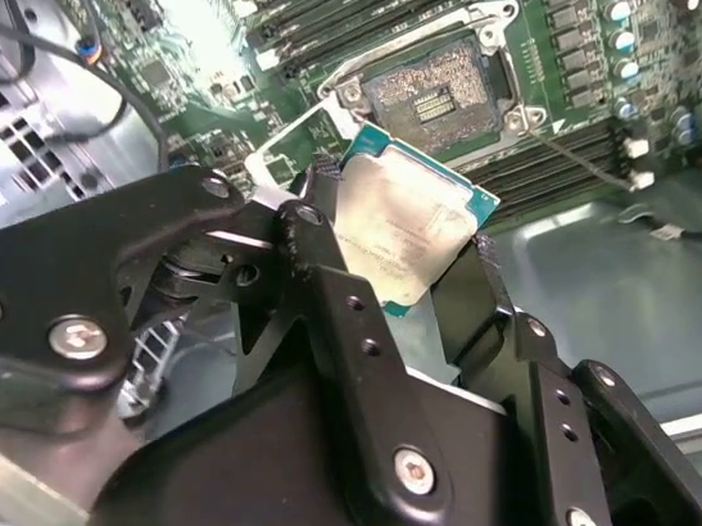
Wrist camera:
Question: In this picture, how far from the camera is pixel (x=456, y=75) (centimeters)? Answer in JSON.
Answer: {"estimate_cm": 24.5}

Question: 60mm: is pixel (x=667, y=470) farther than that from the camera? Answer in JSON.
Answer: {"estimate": true}

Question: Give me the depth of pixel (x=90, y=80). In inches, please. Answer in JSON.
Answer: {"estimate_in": 10.7}

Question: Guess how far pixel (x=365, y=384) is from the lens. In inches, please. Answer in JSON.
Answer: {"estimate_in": 2.8}

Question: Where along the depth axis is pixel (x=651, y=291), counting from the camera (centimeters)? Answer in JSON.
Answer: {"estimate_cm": 23.1}

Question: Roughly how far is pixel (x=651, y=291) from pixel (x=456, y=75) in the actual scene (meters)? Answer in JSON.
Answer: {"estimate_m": 0.137}

